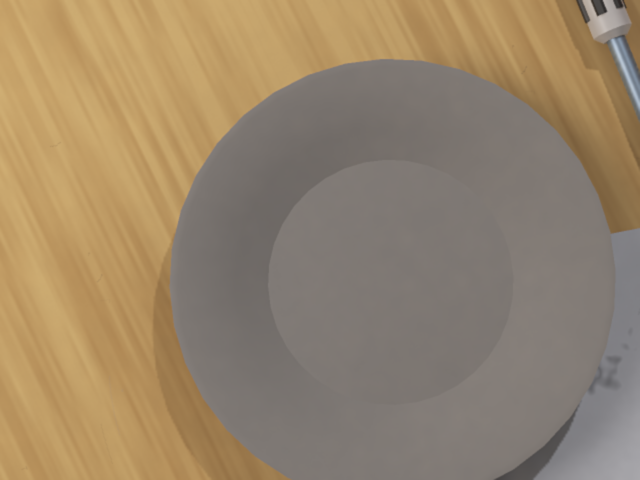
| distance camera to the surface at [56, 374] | 637 millimeters |
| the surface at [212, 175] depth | 623 millimeters |
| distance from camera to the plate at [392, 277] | 635 millimeters |
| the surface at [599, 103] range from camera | 646 millimeters |
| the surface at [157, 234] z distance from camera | 642 millimeters |
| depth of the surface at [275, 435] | 617 millimeters |
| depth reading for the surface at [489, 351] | 633 millimeters |
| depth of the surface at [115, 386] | 636 millimeters |
